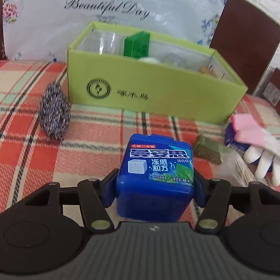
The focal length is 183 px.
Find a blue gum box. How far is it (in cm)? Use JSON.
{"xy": [156, 177], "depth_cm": 12.1}
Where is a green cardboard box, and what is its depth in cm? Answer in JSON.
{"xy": [156, 91], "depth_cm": 26.0}
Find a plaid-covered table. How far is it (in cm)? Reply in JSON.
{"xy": [9, 157], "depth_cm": 16.6}
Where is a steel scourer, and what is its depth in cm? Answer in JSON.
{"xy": [55, 113], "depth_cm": 19.5}
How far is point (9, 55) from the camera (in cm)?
30.6
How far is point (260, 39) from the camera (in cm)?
37.7
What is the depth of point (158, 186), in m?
0.116
